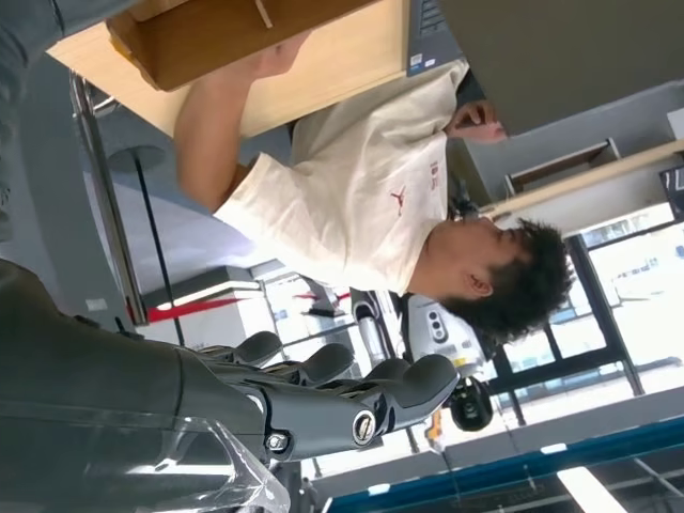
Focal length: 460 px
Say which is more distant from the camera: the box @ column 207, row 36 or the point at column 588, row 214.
the point at column 588, row 214
